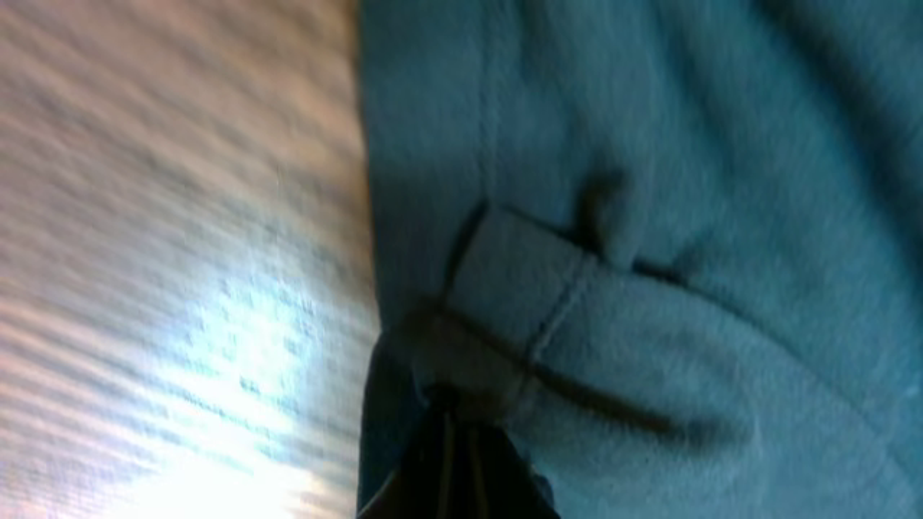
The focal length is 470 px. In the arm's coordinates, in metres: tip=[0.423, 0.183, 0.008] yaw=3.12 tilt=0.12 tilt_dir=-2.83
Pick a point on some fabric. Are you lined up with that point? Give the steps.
Fabric: pixel (645, 157)
Spot straight below the gripper: (453, 396)
Error right in the image ≈ 0.038 m
Error up in the image ≈ 0.051 m
Image right, in the arm's axes = (cos(yaw), sin(yaw)) = (cos(3.12), sin(3.12)) = (-1.000, 0.022)
Image up, in the arm's axes = (-sin(yaw), cos(yaw)) = (-0.022, -1.000)
Move = error right × image right + error up × image up = 0.038 × (-1.000, 0.022) + 0.051 × (-0.022, -1.000) = (-0.039, -0.050) m
Goal = tip + move = (0.423, 0.183) + (-0.039, -0.050) = (0.384, 0.133) m
Length of the move = √((-0.039)² + (-0.050)²) = 0.063 m
Lined up (within 0.02 m)? 0.063 ≥ 0.02, so no
